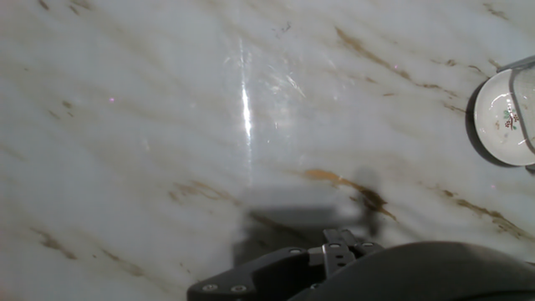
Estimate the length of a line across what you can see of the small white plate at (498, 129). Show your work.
Real size: about 9.2 cm
Opposite edges: (488, 81), (512, 164)
Apparent size = sqrt((512 - 488)^2 + (164 - 81)^2) = 86 px
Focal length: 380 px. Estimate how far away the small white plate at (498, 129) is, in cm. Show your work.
Depth = focal length * real size / apparent size = 380 * 9.2 / 86 = 40.7 cm
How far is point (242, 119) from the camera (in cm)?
40.3
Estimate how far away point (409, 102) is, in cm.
41.0
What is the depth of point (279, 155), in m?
0.41
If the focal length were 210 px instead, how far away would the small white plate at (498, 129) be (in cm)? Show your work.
Depth = focal length * real size / apparent size = 210 * 9.2 / 86 = 22.5 cm
